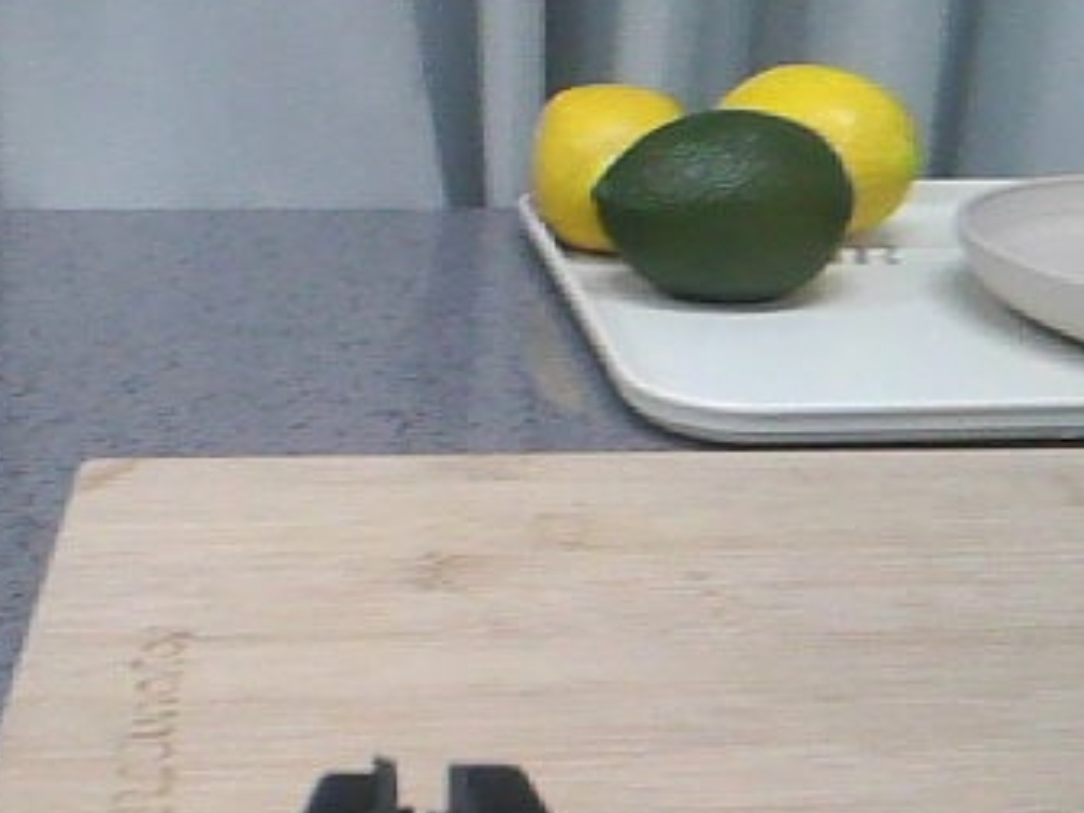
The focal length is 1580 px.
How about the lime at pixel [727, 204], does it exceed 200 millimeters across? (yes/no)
No
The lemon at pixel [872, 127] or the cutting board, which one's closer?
The cutting board
